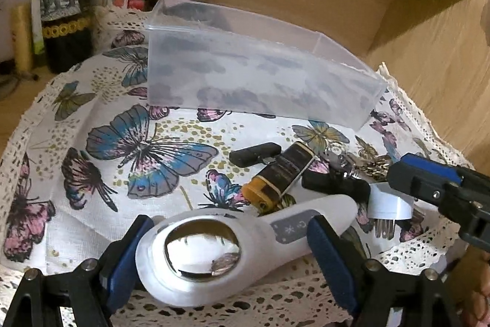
**Is the black-and-gold lighter narrow enough for fingers limited to a 9 mm opening? Answer yes or no.**
no

**Move the dark wine bottle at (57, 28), not the camera: which way, horizontally, gets it centred in the image?**
right

**If the dark wine bottle stays put, which way does the round white gadget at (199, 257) go to reach it, right or left?**
left

**I'm trying to figure out the layout here. Is the black-and-gold lighter on the left or the right of the dark wine bottle in the photo?**
right

**With the round white gadget as the fixed target, is the black-and-gold lighter moved down or up in the image?**
down

**Please state whether the dark wine bottle is down or up from the round white gadget in the image frame.**
up

**From where the camera sits, is the dark wine bottle farther or closer than the round white gadget?**
farther

**If someone dragged the black-and-gold lighter to the round white gadget, would that drag bring the object closer to the camera or farther from it?**
closer

